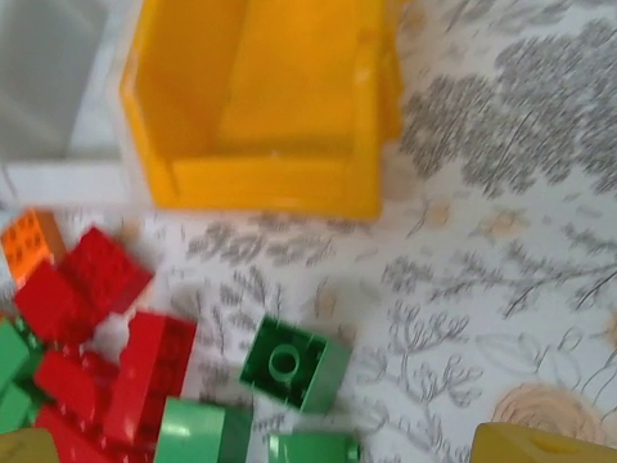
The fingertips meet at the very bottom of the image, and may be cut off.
### What is the Euclidean distance from the gripper fingertips to the white bin at (62, 181)?
Approximately 24.2 centimeters.

### What is the Euclidean distance from the gripper fingertips to the yellow-orange bin at (266, 188)?
Approximately 16.2 centimeters.

